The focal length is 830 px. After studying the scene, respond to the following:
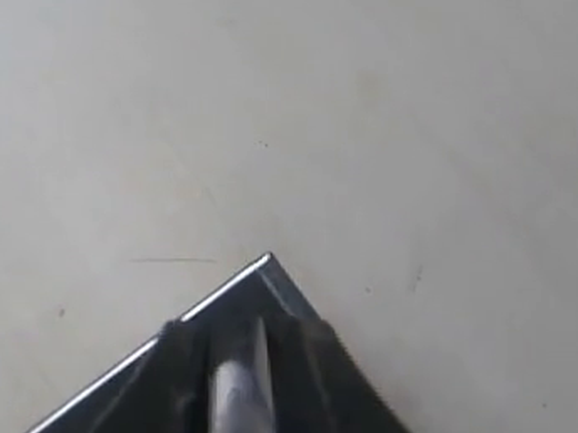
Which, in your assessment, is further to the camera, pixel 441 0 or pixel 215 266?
pixel 441 0

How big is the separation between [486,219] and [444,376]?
5.0cm

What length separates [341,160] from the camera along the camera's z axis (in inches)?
10.17

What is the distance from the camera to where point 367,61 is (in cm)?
26.5

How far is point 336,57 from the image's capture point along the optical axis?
26.4cm

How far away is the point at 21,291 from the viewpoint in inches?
9.58

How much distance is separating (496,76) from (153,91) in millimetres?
110

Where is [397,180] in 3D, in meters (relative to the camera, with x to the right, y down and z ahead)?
(0.034, -0.011, 0.259)

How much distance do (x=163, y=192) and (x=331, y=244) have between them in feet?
0.18

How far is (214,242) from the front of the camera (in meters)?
0.25

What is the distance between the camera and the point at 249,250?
251 millimetres

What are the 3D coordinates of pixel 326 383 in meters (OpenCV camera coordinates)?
(0.004, 0.019, 0.098)

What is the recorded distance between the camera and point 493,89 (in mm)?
267

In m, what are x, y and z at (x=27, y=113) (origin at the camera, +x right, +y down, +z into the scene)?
(-0.081, -0.032, 0.252)

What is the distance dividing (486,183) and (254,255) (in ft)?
0.25

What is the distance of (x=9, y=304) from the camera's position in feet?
0.80

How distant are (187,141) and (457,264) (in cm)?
9.1

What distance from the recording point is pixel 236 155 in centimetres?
25.6

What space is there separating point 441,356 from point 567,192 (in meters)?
0.07
